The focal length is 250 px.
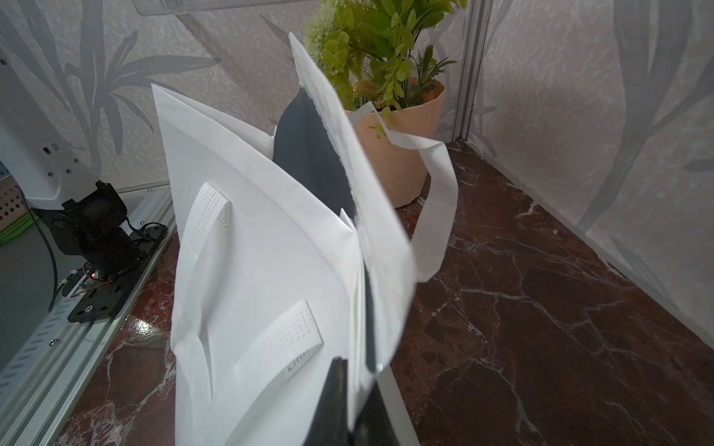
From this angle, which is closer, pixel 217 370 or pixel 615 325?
pixel 217 370

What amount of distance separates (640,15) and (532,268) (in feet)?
1.043

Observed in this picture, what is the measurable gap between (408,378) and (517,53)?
0.585 meters

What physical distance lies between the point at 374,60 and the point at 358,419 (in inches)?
15.03

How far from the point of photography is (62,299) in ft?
1.340

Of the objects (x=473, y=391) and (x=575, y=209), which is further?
(x=575, y=209)

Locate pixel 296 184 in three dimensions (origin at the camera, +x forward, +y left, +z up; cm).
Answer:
(11.4, 2.4, 1.7)

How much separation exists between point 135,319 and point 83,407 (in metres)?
0.106

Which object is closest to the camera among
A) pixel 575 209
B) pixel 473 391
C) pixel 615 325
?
pixel 473 391

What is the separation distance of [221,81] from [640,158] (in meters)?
0.765

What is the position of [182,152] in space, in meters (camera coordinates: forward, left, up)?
(0.175, 0.116, 0.047)

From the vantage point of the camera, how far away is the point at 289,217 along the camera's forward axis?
4.88 inches

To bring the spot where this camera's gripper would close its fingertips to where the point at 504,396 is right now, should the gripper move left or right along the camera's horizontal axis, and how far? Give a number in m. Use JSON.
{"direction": "right", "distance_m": 0.157}

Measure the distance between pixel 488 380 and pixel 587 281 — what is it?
0.665ft

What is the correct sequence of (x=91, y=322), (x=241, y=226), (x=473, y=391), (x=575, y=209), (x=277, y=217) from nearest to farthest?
(x=277, y=217)
(x=241, y=226)
(x=473, y=391)
(x=91, y=322)
(x=575, y=209)

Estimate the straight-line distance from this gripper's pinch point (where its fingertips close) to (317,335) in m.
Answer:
0.019

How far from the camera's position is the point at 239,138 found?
14.1 centimetres

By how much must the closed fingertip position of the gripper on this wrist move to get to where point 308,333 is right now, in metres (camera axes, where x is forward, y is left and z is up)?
(0.013, 0.018, 0.007)

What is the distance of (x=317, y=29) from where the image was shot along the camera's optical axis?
30.6 cm

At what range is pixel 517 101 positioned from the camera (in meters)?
0.514

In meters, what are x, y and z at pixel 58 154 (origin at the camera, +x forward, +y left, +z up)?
(0.331, 0.385, 0.087)

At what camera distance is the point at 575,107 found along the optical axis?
0.404m

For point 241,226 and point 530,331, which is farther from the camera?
point 530,331

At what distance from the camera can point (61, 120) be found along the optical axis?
0.584 metres

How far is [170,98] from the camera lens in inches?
6.24

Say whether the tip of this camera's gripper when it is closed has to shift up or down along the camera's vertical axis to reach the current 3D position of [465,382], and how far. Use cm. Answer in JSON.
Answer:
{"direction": "down", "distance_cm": 10.6}

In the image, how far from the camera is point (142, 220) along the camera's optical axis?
1.838 ft
